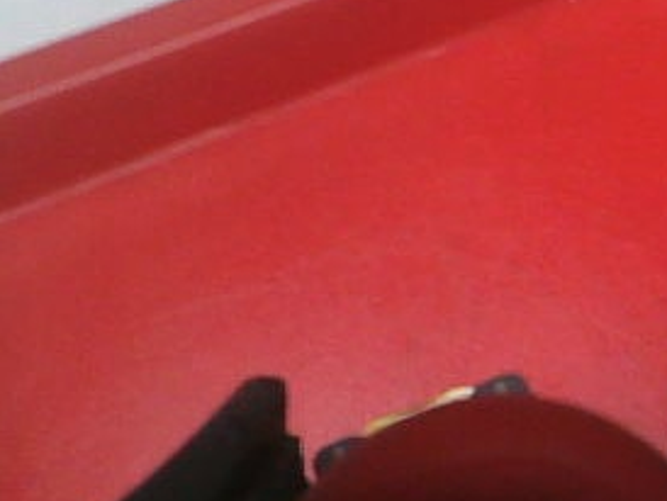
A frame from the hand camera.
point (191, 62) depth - 283 millimeters
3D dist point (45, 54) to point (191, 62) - 32 millimeters
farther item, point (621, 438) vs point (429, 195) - point (429, 195)
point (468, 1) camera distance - 295 millimeters
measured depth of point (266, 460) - 110 millimeters
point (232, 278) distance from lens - 290 millimeters
